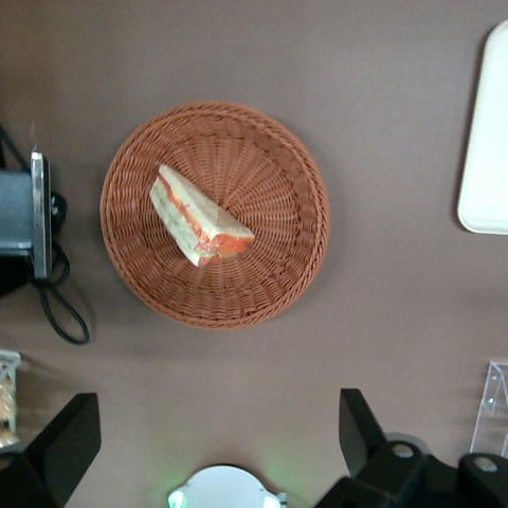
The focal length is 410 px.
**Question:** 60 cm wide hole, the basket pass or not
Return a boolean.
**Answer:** True

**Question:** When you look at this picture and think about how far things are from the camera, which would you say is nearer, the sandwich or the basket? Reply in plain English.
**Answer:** The sandwich is closer.

